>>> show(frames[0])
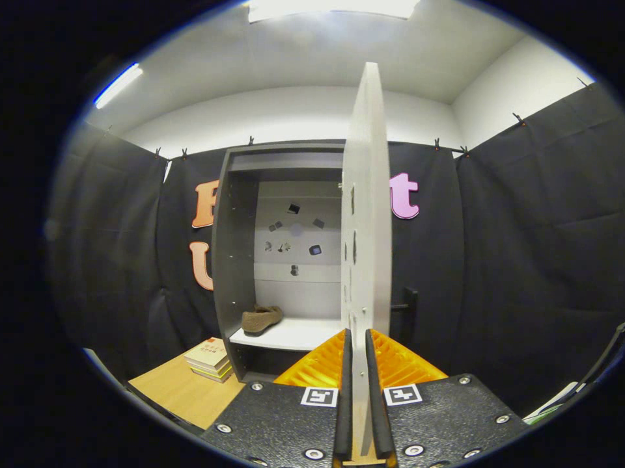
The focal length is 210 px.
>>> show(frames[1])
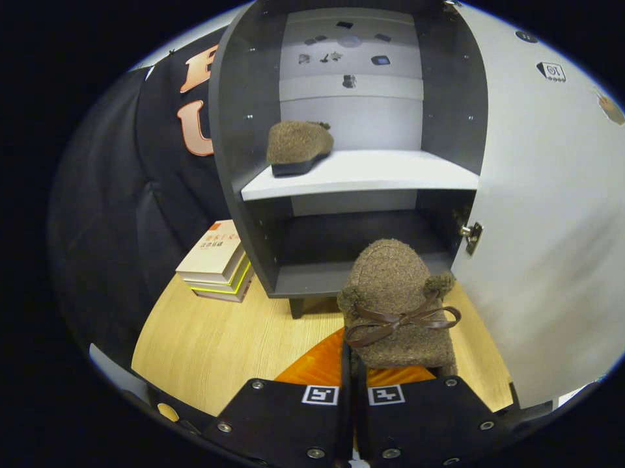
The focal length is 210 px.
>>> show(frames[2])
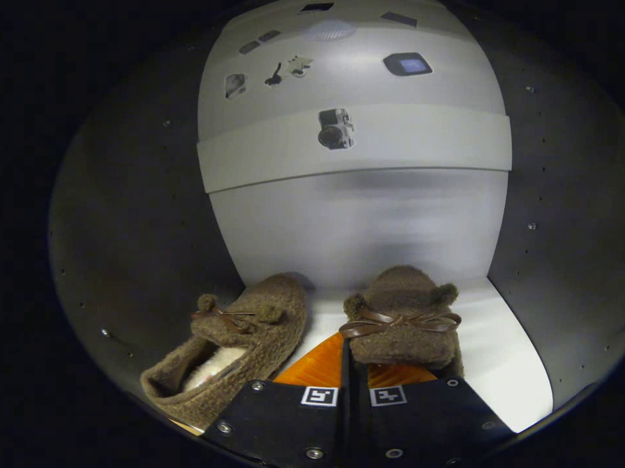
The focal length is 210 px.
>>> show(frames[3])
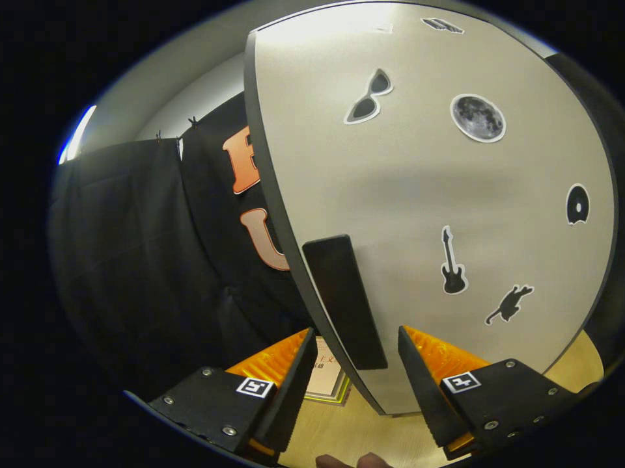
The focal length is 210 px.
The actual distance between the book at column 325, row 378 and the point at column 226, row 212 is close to 751 mm.
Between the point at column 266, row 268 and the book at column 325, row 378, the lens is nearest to the book at column 325, row 378.
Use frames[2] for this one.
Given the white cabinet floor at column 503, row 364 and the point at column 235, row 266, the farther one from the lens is the point at column 235, row 266.
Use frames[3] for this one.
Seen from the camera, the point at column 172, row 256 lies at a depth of 797 mm.
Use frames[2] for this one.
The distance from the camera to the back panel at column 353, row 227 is 210 mm.
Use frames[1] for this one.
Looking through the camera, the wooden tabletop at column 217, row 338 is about 389 mm away.
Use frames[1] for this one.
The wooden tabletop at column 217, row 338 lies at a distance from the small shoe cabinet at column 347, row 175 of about 455 mm.
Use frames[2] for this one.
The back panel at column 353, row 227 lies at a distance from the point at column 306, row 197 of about 58 mm.
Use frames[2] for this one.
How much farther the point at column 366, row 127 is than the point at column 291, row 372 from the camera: 82 mm.
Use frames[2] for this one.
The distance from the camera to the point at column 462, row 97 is 123 mm.
